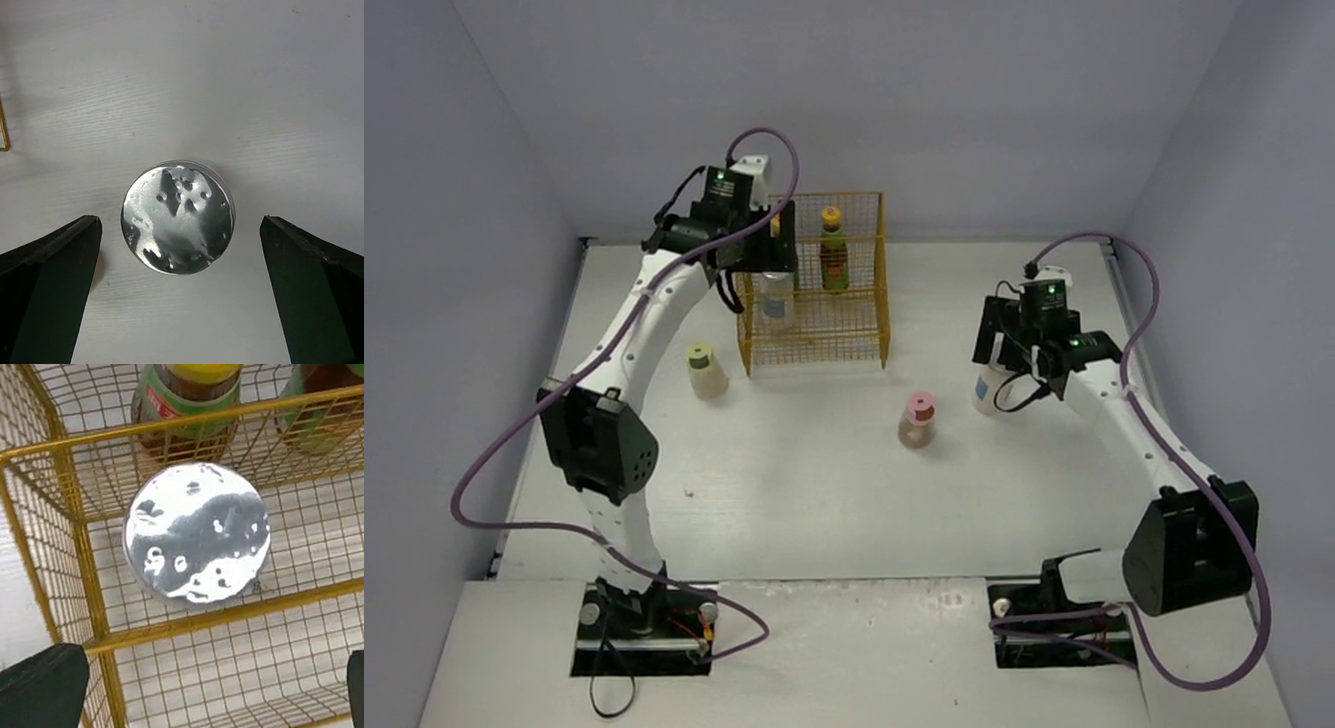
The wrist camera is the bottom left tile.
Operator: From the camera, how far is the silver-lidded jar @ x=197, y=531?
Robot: It's 19.9 cm away.
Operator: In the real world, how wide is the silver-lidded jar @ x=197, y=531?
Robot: The silver-lidded jar @ x=197, y=531: about 5.5 cm.
